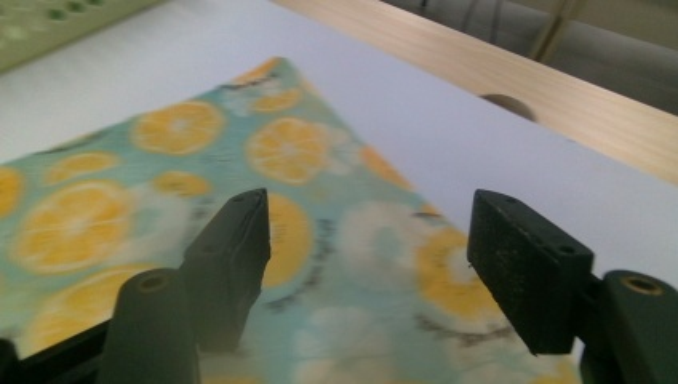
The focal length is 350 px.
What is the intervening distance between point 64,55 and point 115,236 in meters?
0.19

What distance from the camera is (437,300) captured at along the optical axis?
156 millimetres

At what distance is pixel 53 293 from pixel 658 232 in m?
0.29

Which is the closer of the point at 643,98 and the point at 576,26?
the point at 643,98

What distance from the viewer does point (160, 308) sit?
5.8 centimetres

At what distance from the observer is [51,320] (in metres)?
0.14

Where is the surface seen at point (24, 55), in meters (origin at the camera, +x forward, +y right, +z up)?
(0.260, -0.235, 0.102)

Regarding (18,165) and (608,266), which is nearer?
(608,266)

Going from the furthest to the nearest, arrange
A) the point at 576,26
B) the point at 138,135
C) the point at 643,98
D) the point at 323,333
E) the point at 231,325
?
the point at 576,26, the point at 643,98, the point at 138,135, the point at 323,333, the point at 231,325

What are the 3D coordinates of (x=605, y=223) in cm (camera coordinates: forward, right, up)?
(18.0, 13.9, -1.7)

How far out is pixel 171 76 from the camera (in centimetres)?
25.0

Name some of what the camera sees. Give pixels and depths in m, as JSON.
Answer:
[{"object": "cloth", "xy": [159, 175], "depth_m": 0.198}]

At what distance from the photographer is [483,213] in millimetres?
94

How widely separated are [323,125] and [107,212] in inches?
5.08

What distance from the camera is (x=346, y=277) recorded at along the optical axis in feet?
0.53

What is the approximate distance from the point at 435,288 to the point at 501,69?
21.8 cm

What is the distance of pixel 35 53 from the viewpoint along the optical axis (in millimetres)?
264

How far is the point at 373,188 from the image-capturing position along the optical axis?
0.19 m
